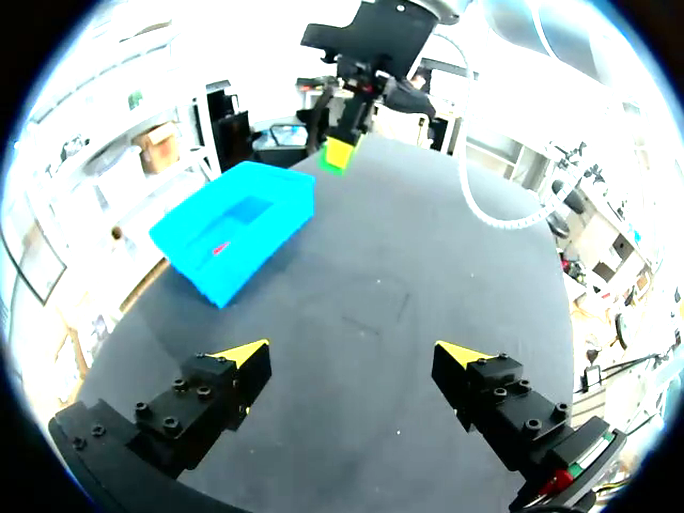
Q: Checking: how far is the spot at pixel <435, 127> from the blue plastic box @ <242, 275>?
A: 2.328m.
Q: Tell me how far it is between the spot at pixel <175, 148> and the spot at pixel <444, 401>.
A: 1.521m.
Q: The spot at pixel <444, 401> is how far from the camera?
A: 0.192m.
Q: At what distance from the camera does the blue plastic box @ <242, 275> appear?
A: 0.265m.
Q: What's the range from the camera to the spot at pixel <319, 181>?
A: 0.461m.
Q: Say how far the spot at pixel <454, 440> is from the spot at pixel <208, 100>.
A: 1.984m.
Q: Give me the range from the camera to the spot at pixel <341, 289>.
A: 0.282m.
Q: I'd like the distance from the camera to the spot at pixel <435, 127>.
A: 1.871m.
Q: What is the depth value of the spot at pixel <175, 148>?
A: 0.870m.
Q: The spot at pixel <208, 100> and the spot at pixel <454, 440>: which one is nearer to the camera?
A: The spot at pixel <454, 440>.
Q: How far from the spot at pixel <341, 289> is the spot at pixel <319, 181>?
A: 0.280m.
